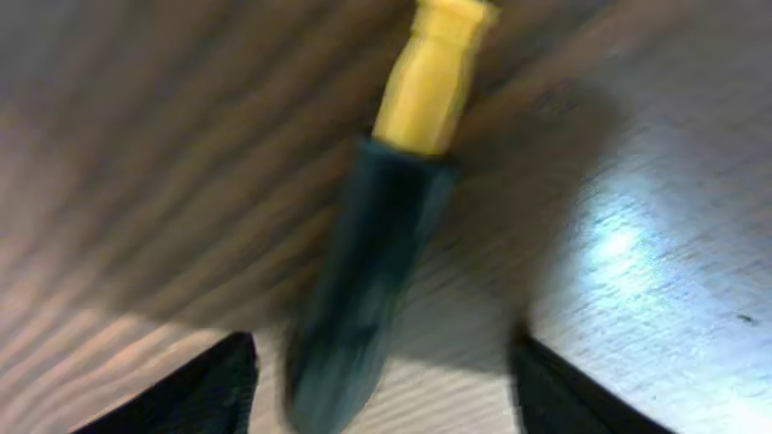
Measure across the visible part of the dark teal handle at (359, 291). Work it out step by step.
Real size ≈ 1.8 cm
Opposite edges: (320, 278), (397, 305)
Apparent size = √((397 - 320)² + (305 - 278)²) = 82 px
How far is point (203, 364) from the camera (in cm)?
7.4
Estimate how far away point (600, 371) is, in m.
0.095
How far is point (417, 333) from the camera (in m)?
0.100
